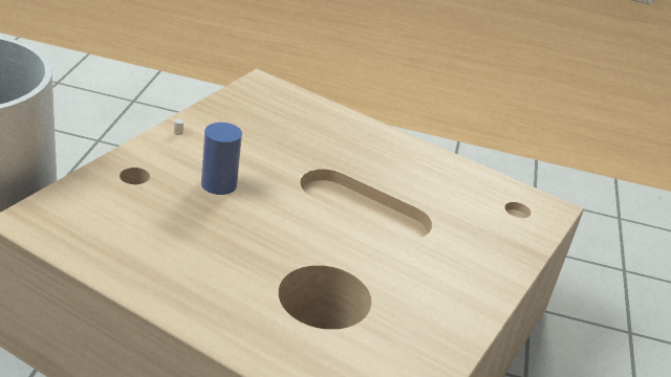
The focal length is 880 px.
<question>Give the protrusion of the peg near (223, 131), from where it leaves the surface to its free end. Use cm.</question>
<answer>3.0 centimeters</answer>
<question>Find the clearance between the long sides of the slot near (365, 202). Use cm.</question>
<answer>2.8 centimeters</answer>
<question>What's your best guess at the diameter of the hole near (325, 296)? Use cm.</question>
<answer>4.0 centimeters</answer>
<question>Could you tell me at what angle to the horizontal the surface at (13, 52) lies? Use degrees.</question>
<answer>90°</answer>
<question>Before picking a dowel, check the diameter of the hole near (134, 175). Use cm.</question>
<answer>1.4 centimeters</answer>
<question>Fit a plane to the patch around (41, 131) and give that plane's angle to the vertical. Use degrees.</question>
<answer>0°</answer>
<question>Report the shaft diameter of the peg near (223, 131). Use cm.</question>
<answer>1.7 centimeters</answer>
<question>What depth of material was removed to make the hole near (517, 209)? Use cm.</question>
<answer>0.5 centimeters</answer>
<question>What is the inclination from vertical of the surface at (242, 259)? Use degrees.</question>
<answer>90°</answer>
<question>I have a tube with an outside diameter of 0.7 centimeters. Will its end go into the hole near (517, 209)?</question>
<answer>yes</answer>
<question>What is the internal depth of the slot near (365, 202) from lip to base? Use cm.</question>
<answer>0.7 centimeters</answer>
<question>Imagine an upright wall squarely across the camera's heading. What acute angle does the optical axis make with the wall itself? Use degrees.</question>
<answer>56°</answer>
